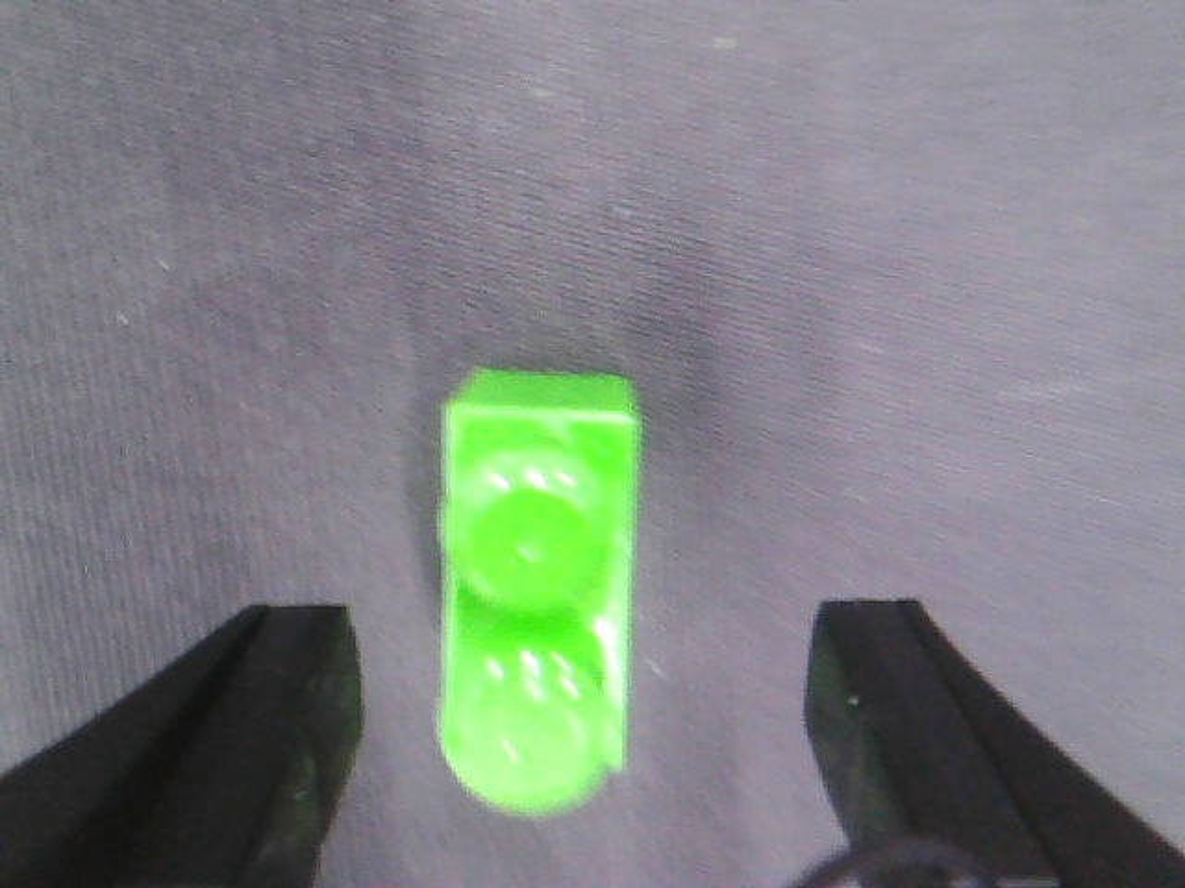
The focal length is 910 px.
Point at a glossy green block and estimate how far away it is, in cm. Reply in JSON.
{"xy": [541, 444], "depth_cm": 15.1}
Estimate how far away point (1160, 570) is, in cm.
19.0
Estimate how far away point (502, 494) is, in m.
0.145
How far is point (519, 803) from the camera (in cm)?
14.8
